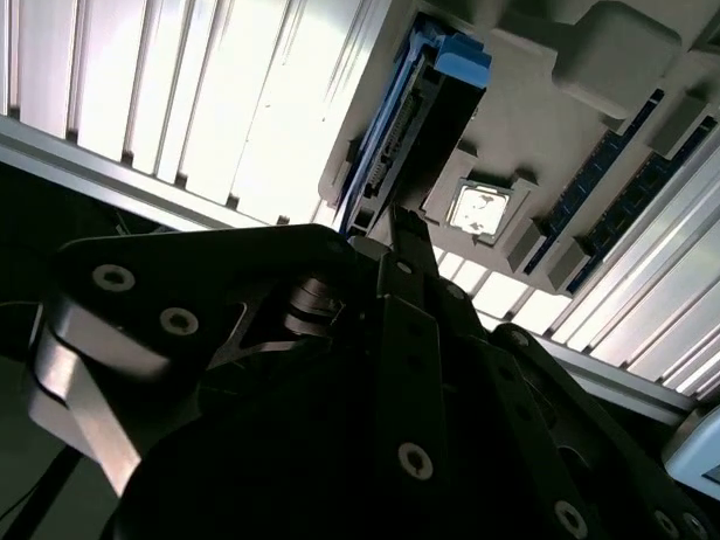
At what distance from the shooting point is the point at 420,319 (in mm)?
98

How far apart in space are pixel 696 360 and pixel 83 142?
518 millimetres

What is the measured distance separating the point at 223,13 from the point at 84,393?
27.2 centimetres

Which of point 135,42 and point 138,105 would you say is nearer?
point 135,42

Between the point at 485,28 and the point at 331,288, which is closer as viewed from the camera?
the point at 331,288

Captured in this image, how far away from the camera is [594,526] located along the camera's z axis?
0.066 metres

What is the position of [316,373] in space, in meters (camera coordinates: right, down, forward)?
(-0.008, 0.019, 0.084)

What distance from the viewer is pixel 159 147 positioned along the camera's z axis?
12.84 inches

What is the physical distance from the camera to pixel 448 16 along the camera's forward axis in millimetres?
251

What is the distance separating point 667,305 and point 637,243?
0.067 meters

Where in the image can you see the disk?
(441, 95)

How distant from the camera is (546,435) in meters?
0.081

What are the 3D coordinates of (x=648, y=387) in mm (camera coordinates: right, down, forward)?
(259, 106, 410)

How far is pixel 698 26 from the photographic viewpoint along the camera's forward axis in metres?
0.258

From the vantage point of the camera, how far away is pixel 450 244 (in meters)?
0.341

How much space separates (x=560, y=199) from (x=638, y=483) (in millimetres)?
258

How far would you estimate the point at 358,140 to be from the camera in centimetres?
30.6

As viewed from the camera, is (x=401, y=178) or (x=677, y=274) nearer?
(x=401, y=178)
